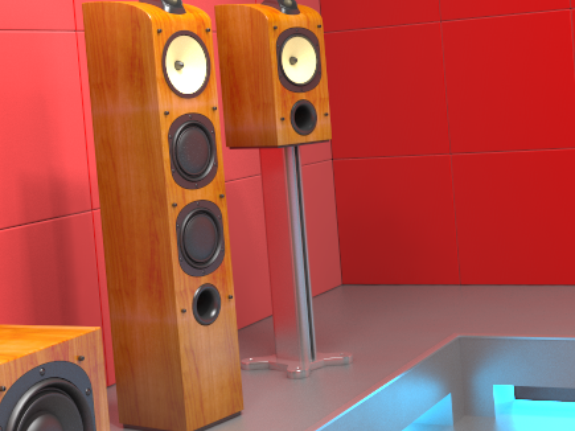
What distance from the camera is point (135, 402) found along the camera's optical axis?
291 cm

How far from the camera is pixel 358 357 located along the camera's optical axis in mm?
3444

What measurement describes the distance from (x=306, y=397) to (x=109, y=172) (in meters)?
0.77

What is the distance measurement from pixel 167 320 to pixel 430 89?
1917 mm

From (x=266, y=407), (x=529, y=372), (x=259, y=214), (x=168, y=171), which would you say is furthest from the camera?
(x=259, y=214)

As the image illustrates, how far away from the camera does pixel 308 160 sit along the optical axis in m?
4.45

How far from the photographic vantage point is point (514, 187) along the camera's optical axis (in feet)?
14.0

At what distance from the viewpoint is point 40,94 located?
3140 millimetres

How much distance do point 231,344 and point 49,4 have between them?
1.04 metres

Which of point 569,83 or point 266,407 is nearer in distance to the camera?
point 266,407

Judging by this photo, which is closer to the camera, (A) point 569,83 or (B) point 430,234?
(A) point 569,83

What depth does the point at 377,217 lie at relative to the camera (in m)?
4.56

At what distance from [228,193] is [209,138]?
109 cm

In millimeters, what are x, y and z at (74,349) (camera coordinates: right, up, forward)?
(-404, -254, 2299)

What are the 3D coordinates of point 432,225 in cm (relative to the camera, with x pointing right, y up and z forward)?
(56, -4, 446)

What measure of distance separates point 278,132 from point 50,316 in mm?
771

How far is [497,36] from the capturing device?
13.9 feet

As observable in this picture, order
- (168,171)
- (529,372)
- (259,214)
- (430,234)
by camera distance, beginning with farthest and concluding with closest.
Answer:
(430,234)
(259,214)
(529,372)
(168,171)

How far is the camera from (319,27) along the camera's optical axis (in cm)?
328

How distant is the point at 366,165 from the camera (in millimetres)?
4555

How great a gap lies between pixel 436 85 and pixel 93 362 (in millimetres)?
2361

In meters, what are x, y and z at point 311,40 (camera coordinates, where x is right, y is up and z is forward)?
(0.07, 0.49, 3.27)

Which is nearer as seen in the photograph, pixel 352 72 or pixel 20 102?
pixel 20 102
